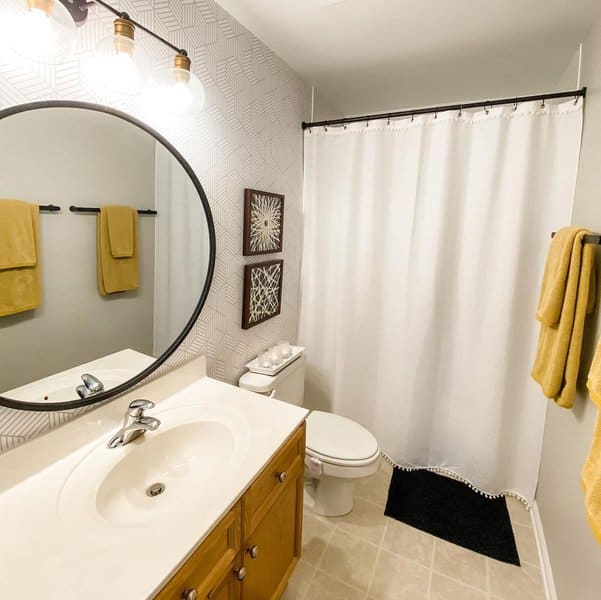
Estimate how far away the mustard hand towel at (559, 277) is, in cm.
131.1
